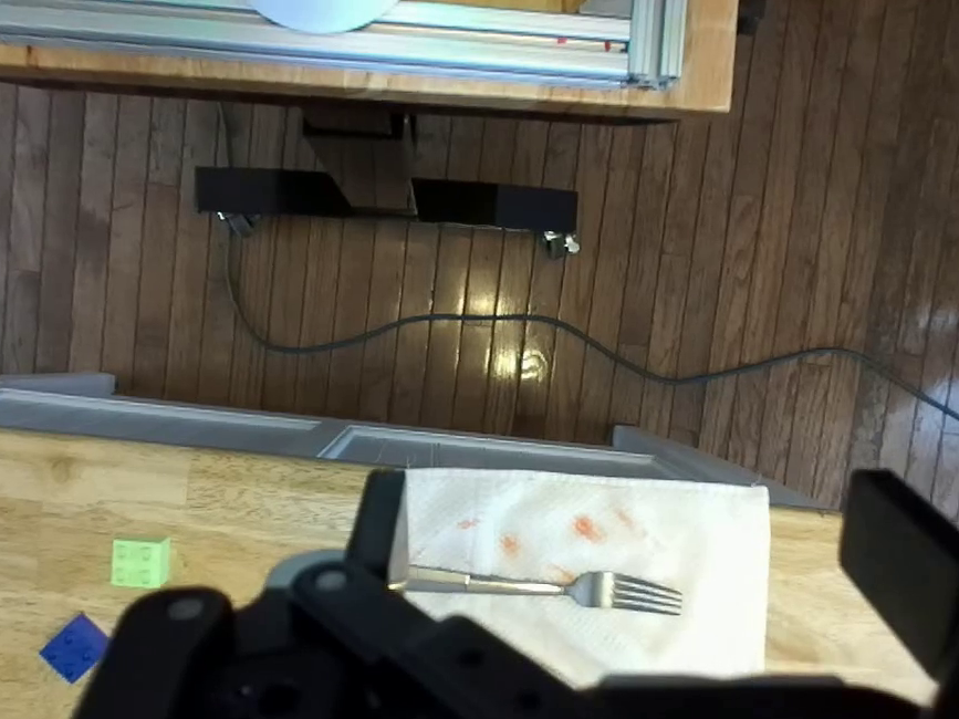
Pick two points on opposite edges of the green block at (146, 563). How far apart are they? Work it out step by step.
Real size: about 3.9 cm
Edge pixels: (112, 563), (168, 563)
Apparent size = 168 - 112 = 56 px
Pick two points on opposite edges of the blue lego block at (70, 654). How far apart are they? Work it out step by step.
Real size: about 4.0 cm
Edge pixels: (55, 670), (98, 627)
Apparent size = sqrt((98 - 55)^2 + (670 - 627)^2) = 61 px
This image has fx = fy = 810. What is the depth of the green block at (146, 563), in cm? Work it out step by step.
Distance = focal length * real size / apparent size = 810 * 3.9 / 56 = 56.4 cm
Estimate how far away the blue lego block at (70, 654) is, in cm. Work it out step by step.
Distance = focal length * real size / apparent size = 810 * 4.0 / 61 = 53.1 cm
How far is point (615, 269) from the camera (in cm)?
145.7
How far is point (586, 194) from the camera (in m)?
1.445
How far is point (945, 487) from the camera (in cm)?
151.5
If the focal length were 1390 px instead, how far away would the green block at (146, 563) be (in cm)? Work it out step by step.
Distance = focal length * real size / apparent size = 1390 * 3.9 / 56 = 96.8 cm
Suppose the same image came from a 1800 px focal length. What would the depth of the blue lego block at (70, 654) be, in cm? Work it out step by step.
Distance = focal length * real size / apparent size = 1800 * 4.0 / 61 = 118.0 cm
